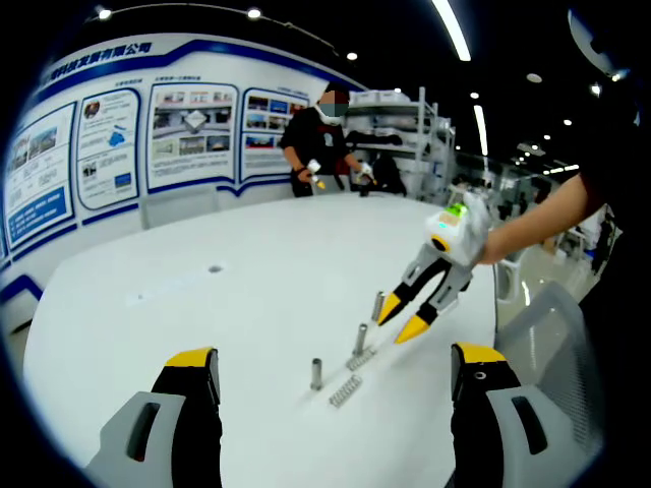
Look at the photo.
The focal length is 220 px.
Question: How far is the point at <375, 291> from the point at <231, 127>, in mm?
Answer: Looks like 2237 mm.

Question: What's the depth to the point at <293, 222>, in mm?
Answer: Close to 883 mm.

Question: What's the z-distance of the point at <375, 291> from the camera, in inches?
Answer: About 18.0 in.

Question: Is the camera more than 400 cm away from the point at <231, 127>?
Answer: no

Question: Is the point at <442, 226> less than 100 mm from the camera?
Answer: no

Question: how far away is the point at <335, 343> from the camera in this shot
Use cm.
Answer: The depth is 31.7 cm.

